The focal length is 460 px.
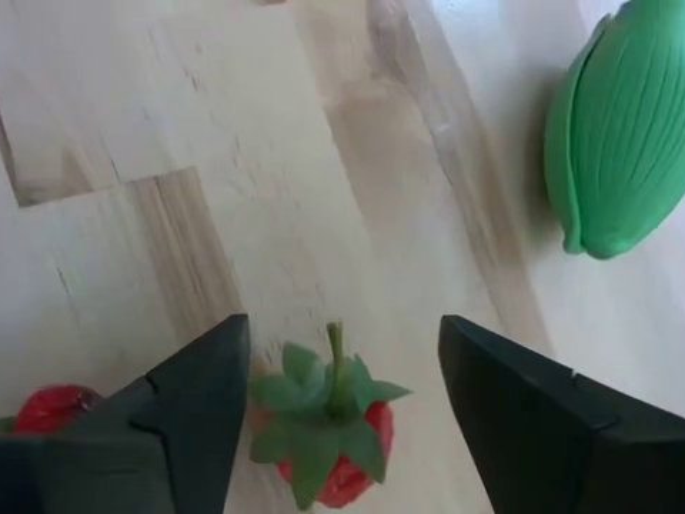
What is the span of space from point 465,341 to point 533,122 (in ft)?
0.43

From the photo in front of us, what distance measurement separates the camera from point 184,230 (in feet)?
0.41

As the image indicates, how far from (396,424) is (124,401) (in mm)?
98

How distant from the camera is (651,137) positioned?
0.513 ft

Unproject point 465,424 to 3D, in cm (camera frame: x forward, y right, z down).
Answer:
(9.4, 2.4, 3.4)

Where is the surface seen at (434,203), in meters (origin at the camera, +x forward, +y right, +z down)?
(0.163, 0.031, -0.018)

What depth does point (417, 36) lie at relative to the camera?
17.0 centimetres

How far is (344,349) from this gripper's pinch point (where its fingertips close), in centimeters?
3.3

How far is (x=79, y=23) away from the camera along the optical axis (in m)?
0.12

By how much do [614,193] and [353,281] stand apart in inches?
3.62

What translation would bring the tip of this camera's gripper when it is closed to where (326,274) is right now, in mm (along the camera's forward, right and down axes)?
(32, -8, -13)

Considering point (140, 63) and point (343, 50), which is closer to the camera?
point (140, 63)

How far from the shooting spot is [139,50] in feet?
0.41

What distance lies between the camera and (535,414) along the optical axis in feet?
0.23

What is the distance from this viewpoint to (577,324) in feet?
0.60

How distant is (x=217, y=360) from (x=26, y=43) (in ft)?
0.33

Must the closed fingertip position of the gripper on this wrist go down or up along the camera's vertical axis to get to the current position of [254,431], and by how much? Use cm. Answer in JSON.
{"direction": "down", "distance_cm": 3.0}

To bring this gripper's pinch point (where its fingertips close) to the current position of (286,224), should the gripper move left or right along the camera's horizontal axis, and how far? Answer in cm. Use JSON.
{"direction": "left", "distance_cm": 2.0}

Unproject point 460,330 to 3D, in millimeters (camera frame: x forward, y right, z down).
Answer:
(95, 23, 15)

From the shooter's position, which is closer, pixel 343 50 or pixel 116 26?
pixel 116 26

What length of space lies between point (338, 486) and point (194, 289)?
62 millimetres

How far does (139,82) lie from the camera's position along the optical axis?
126mm

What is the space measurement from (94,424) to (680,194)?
0.617 feet

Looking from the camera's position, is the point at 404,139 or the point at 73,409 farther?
the point at 404,139

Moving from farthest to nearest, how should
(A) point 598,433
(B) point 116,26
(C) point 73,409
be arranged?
(B) point 116,26
(C) point 73,409
(A) point 598,433

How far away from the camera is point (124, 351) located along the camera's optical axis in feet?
0.38

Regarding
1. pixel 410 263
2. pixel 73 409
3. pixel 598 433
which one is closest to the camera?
pixel 598 433
